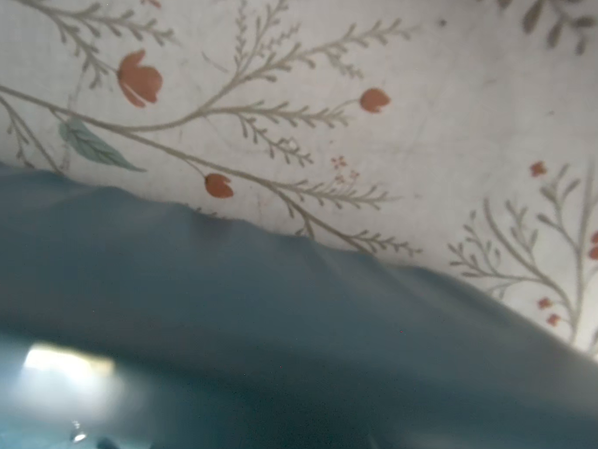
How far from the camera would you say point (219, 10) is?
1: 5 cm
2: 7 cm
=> 2
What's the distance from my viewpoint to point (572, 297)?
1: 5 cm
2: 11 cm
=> 2
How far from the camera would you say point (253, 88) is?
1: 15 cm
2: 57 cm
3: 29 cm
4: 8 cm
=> 4
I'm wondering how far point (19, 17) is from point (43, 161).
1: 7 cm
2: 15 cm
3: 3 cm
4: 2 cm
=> 3
